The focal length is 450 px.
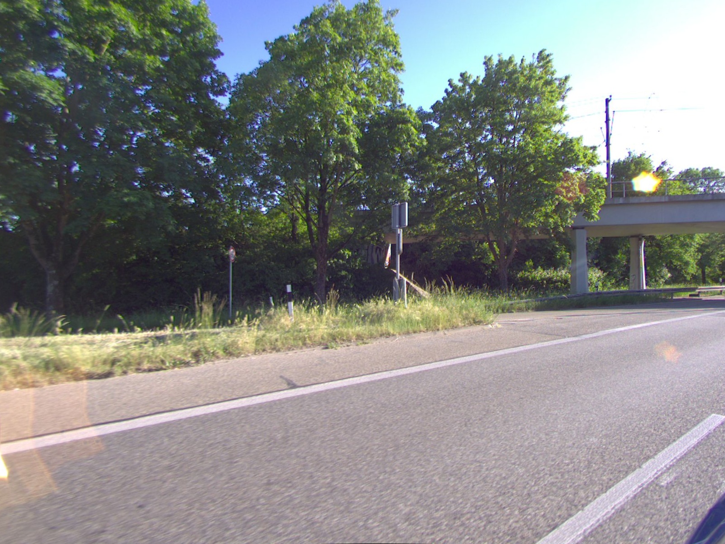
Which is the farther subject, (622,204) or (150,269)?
(622,204)

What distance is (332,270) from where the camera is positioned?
25402mm

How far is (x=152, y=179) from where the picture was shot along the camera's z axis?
22798 millimetres

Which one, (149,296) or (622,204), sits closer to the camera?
(149,296)

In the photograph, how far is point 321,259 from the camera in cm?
2251

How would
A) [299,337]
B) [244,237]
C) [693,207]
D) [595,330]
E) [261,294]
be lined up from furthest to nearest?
[693,207]
[244,237]
[261,294]
[595,330]
[299,337]

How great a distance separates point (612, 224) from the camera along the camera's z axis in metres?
30.3

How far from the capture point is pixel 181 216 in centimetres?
2128

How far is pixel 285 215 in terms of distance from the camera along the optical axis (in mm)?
29894

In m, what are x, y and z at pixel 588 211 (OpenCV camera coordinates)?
(12.24, -3.12, 23.85)

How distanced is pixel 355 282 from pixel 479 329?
50.9ft

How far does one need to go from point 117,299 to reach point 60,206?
346 inches

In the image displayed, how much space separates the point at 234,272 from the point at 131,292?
20.0 ft

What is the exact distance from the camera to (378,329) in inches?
389

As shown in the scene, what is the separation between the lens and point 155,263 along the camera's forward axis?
82.5 feet

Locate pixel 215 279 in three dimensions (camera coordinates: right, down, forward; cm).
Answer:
(-780, 41, 2422)

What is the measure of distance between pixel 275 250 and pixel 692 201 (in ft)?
85.3

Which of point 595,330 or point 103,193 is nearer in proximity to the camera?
point 595,330

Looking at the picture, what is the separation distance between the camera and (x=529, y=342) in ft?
30.1

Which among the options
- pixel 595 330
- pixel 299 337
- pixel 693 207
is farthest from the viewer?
pixel 693 207

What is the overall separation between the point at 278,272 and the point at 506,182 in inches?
547

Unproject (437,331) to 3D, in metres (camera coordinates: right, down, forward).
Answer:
(1.80, 1.37, 10.76)

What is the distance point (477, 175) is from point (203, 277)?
16516 millimetres
